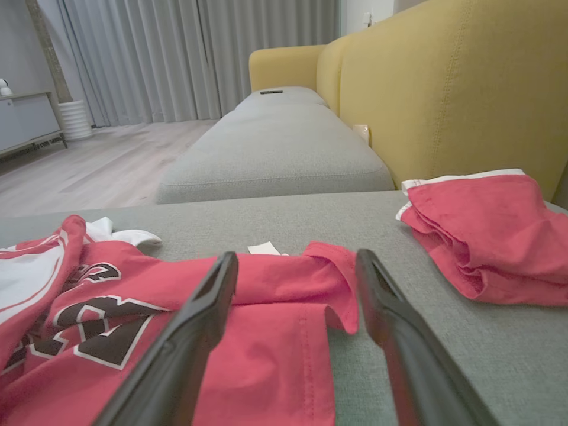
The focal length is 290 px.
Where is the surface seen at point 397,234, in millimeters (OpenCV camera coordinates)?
(125, 24, 314)

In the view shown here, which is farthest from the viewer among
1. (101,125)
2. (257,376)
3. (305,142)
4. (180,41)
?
(101,125)

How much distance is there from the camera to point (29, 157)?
2559 millimetres

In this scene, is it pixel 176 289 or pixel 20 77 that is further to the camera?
pixel 20 77

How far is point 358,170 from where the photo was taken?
67.0 cm

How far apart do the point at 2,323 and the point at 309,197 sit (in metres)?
0.351

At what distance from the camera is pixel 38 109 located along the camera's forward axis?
2.477 meters

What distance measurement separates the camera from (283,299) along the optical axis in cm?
21.5

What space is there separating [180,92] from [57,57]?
1213 millimetres

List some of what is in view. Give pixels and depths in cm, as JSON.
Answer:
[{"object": "yellow backrest", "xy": [447, 88], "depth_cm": 52.5}, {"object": "garment", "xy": [245, 354], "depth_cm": 18.1}]

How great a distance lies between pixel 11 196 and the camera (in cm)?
169.6

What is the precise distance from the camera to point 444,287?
23.5cm

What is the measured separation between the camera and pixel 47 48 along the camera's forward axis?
290.1cm

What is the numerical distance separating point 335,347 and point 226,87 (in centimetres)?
381.3

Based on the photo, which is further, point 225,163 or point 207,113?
point 207,113

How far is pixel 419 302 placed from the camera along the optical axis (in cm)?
22.3

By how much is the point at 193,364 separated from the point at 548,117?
2.306ft

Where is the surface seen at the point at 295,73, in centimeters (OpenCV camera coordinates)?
(10.5, -123.4, 268.2)
